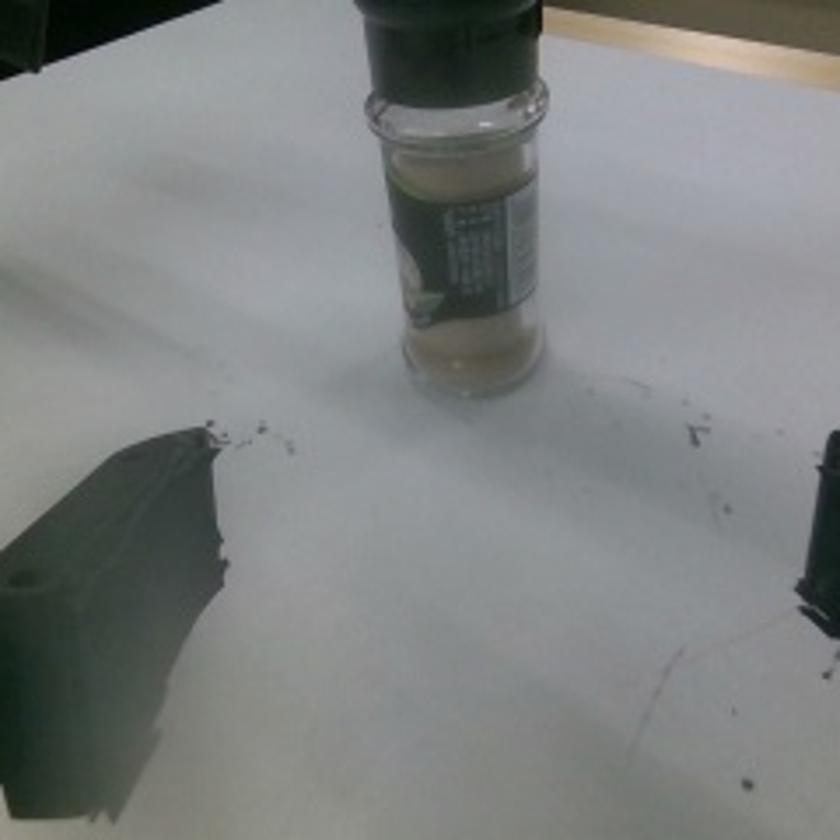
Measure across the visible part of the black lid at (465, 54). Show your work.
True size ≈ 3.4 cm
Opposite edges: (369, 54), (533, 54)
Apparent size = 533 - 369 = 164 px
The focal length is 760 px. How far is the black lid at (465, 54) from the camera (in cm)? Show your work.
Depth = focal length × true size / apparent size = 760 × 3.4 / 164 = 15.8 cm
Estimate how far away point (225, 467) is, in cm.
20.3
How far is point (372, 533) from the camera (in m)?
0.182
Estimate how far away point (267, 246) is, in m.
0.283
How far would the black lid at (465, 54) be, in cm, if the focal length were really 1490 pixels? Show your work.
Depth = focal length × true size / apparent size = 1490 × 3.4 / 164 = 30.9 cm
